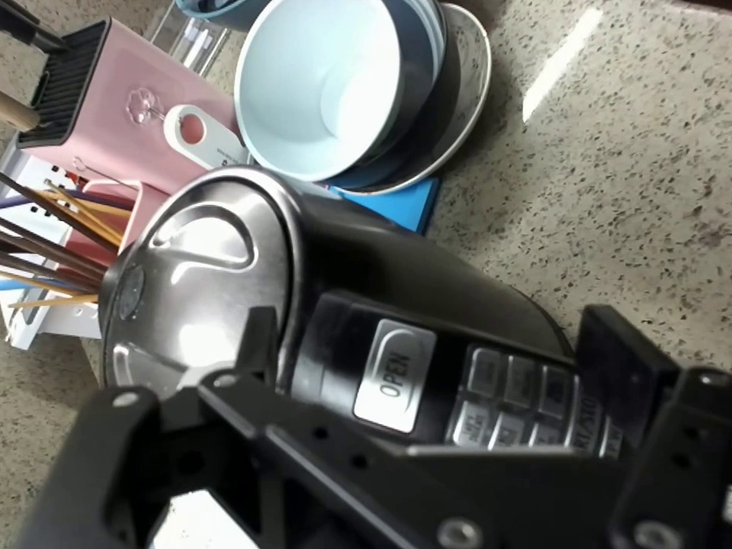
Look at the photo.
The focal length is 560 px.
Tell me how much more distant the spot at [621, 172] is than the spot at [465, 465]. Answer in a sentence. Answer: Depth-wise, the spot at [621, 172] exceeds the spot at [465, 465] by 28.1 centimetres.
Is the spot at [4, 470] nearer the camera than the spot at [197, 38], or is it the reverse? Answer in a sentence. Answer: Out of the spot at [4, 470] and the spot at [197, 38], closest to the camera is the spot at [4, 470].
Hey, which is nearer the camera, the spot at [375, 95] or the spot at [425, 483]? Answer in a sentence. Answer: Of the spot at [375, 95] and the spot at [425, 483], the one in front from the camera's view is the spot at [425, 483].
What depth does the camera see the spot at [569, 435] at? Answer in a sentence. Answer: The range from the camera to the spot at [569, 435] is 16.3 centimetres.
